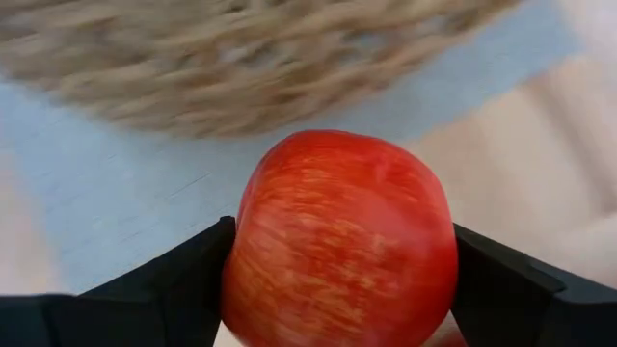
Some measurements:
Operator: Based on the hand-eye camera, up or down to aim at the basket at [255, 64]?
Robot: up
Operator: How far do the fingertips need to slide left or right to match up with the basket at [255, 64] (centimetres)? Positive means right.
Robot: -2.5
